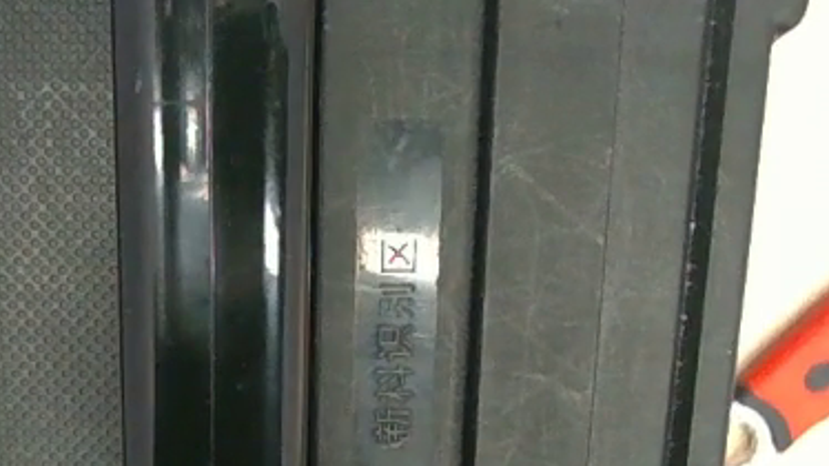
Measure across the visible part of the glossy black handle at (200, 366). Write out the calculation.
True size: about 1.9 cm
Edge pixels: (125, 366), (304, 366)
Size in the image = 304 - 125 = 179 px
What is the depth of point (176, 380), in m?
0.097
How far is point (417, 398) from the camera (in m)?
0.154
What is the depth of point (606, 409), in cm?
16.0
